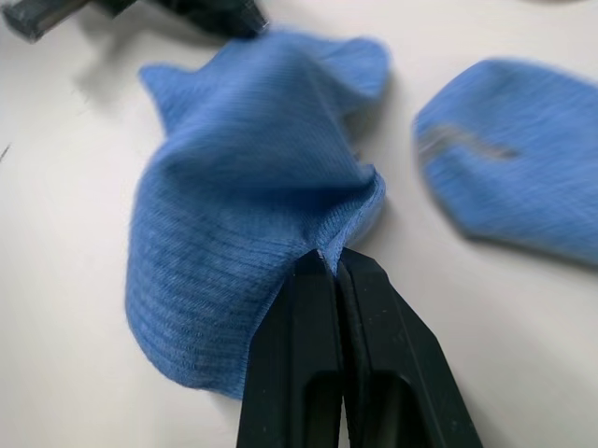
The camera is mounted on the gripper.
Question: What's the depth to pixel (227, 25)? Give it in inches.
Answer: 6.6

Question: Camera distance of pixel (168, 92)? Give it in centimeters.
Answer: 14.6

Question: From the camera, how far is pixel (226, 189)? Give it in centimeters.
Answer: 8.5

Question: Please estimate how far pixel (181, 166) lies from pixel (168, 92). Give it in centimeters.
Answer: 8.6

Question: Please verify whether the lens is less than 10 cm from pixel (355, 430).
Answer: Yes.

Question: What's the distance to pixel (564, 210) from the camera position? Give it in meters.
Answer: 0.102

